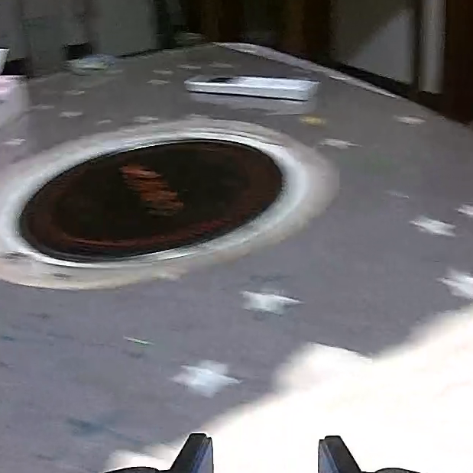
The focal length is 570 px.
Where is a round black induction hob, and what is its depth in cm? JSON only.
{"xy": [170, 195], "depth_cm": 45.8}
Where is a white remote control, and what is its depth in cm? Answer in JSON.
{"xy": [200, 85], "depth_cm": 69.5}
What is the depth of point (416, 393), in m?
0.221
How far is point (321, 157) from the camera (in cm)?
50.3
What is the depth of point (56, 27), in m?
4.060
